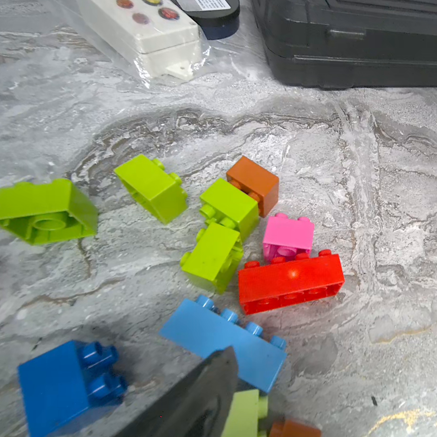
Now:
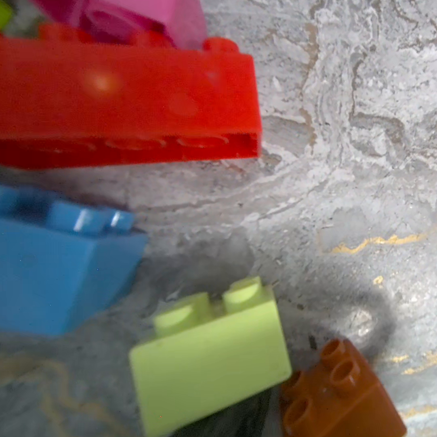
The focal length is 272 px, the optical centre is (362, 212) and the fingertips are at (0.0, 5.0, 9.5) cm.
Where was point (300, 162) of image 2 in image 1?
[354, 295]
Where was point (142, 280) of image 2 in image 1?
[287, 365]
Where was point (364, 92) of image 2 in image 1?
[380, 254]
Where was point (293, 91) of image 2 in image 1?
[347, 261]
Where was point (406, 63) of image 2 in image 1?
[398, 236]
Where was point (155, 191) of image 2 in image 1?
[292, 318]
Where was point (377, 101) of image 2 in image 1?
[387, 257]
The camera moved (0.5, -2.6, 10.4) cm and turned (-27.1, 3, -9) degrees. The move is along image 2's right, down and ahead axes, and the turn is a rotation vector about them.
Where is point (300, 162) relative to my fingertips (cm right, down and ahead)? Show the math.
Match in image 1: (354, 295)
Lens distortion: small
Corrected for the turn = (354, 295) rotated by (27.1, -3, 9) degrees = (337, 161)
Parallax in x = 337 − 300 = 37 px
Pixels from centre = 337 − 362 = -25 px
Depth = (focal length × move right − pixels from centre × move ahead) / parallax = (272 × 0.5 − (-25) × 10.4) / 37 = (136 − (-260)) / 37 = 396 / 37 = 10.7 cm
Right of the camera ≈ -2.5 cm
Down from the camera ≈ -1.8 cm
From the fingertips = (right, down, depth) − fingertips = (-2.5, -1.8, 10.7) − (0.0, 5.0, 9.5) = (-2.5, -6.8, 1.2) cm
If I closed now, would that point be between the fingertips? no
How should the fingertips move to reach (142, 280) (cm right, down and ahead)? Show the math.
Match in image 1: (287, 365)
Lens distortion: small
Corrected for the turn = (287, 365) rotated by (27.1, -3, 9) degrees = (270, 212)
Parallax in x = 270 − 142 = 128 px
Pixels from centre = 270 − 362 = -92 px
Depth = (focal length × move right − pixels from centre × move ahead) / parallax = (272 × 0.5 − (-92) × 10.4) / 128 = (136 − (-956.8)) / 128 = 1092.8 / 128 = 8.5 cm
Right of the camera = (x − centre x) × depth / focal length = (142 − 362) × 8.5 / 272 = -6.9 cm
Down from the camera = (y − centre y) × depth / focal length = (280 − 212) × 8.5 / 272 = 2.1 cm
From the fingertips = (right, down, depth) − fingertips = (-6.9, 2.1, 8.5) − (0.0, 5.0, 9.5) = (-6.9, -2.9, -1.0) cm
If I closed now, would that point be between the fingertips? no
